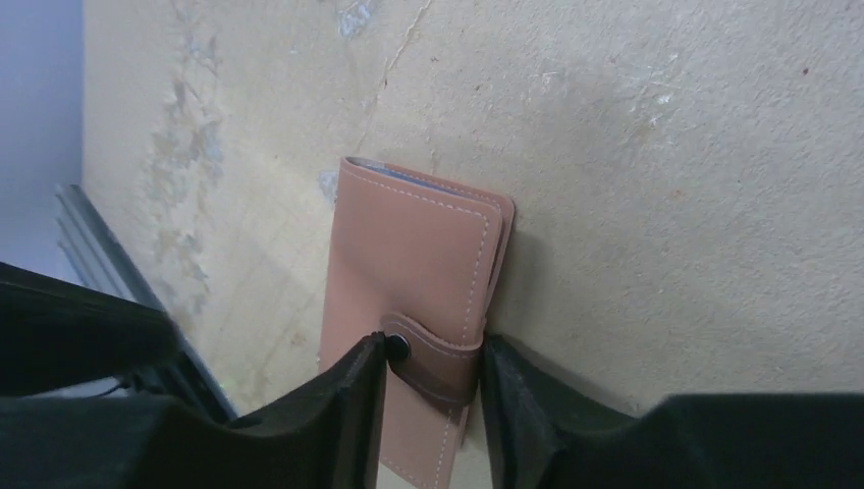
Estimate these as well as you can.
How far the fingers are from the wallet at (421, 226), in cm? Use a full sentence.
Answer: From the end effector fingertips to the wallet at (421, 226) it is 4.4 cm.
